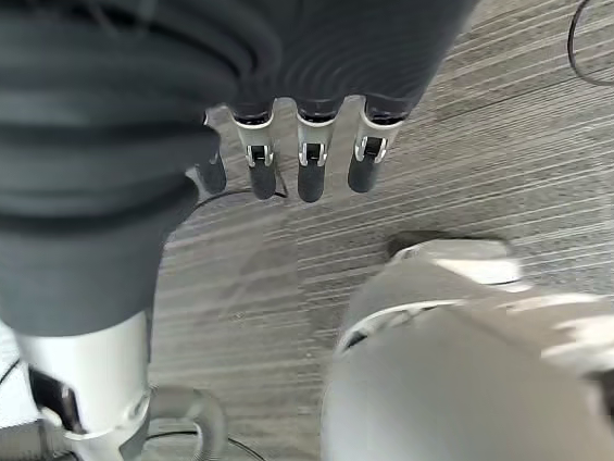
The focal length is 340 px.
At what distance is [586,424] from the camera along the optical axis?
12.7 centimetres

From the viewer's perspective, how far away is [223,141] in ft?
2.44

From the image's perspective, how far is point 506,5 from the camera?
0.58 m

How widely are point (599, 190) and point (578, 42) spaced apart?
225 millimetres

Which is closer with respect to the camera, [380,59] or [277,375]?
[380,59]

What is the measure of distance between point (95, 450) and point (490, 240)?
64.3 cm

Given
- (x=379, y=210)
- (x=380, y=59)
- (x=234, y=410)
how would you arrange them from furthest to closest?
(x=234, y=410) > (x=379, y=210) > (x=380, y=59)

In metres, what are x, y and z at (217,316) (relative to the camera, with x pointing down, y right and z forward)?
(0.204, -0.210, 0.782)

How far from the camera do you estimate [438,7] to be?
0.07 meters

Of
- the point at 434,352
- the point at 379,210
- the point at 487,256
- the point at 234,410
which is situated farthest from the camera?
the point at 234,410

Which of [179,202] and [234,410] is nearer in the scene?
[179,202]

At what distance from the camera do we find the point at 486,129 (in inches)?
23.53

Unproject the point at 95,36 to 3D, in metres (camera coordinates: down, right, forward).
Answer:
(-0.022, -0.024, 0.038)

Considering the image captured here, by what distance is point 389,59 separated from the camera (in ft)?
0.27

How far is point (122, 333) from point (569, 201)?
681 mm

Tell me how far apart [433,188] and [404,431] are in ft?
1.75

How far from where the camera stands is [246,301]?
2.485ft

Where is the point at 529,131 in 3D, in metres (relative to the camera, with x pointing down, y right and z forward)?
(-0.157, 0.352, 0.581)

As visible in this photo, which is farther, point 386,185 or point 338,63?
point 386,185

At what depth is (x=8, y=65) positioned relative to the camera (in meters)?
0.03

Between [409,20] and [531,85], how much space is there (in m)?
0.63

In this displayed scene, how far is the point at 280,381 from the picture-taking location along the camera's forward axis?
29.44 inches

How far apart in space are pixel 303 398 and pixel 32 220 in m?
0.78
